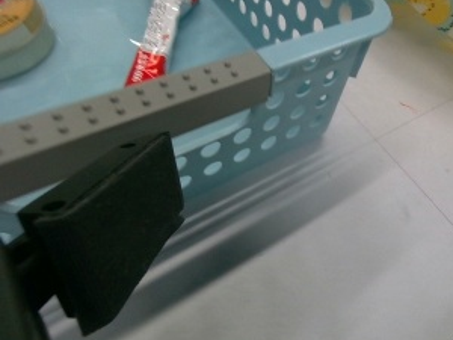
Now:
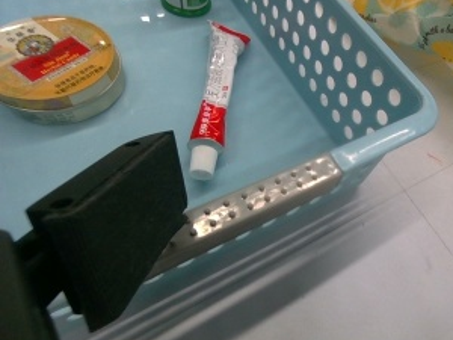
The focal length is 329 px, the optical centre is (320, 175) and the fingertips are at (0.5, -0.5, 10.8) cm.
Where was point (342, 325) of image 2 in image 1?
[307, 283]
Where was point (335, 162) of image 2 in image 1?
[262, 59]
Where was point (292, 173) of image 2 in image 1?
[205, 69]
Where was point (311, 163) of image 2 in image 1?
[231, 60]
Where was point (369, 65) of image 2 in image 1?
out of view
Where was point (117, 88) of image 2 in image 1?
[41, 44]
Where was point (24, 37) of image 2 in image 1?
out of view
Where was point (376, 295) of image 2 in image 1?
[347, 248]
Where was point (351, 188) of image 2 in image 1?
[310, 134]
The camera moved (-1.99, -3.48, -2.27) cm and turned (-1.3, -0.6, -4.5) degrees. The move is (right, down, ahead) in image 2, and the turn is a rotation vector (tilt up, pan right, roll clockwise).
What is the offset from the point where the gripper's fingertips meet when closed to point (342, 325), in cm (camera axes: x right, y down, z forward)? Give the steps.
In image 1: (307, 283)
Lens distortion: small
Corrected for the turn = (307, 283) rotated by (1.3, 0.6, 4.5) degrees = (302, 274)
Disparity in y = 274 - 325 = -51 px
Pixels from centre = 274 - 175 = 99 px
Depth = (focal length * move down - pixels from centre * move ahead) / disparity = (329 * (-3.48) - 99 * (-2.27)) / (-51) = (-1144.92 - (-224.73)) / (-51) = -920.19 / (-51) = 18.0 cm
Right of the camera = (x - centre x) * depth / focal length = (342 - 320) * 18.0 / 329 = 1.2 cm
Down from the camera = (y - centre y) * depth / focal length = (325 - 175) * 18.0 / 329 = 8.2 cm
From the fingertips = (right, down, depth) - fingertips = (1.2, 8.2, 18.0) - (0.5, -0.5, 10.8) = (0.7, 8.7, 7.2) cm
Between the fingers? no
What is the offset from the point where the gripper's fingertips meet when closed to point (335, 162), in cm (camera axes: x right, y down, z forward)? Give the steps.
In image 1: (262, 59)
Lens distortion: small
Corrected for the turn = (262, 59) rotated by (1.3, 0.6, 4.5) degrees = (275, 47)
Disparity in y = 47 - 162 = -115 px
Pixels from centre = 47 - 175 = -128 px
Depth = (focal length * move down - pixels from centre * move ahead) / disparity = (329 * (-3.48) - (-128) * (-2.27)) / (-115) = (-1144.92 - 290.56) / (-115) = -1435.48 / (-115) = 12.5 cm
Right of the camera = (x - centre x) * depth / focal length = (335 - 320) * 12.5 / 329 = 0.6 cm
Down from the camera = (y - centre y) * depth / focal length = (162 - 175) * 12.5 / 329 = -0.5 cm
From the fingertips = (right, down, depth) - fingertips = (0.6, -0.5, 12.5) - (0.5, -0.5, 10.8) = (0.1, 0.0, 1.7) cm
Between the fingers? no
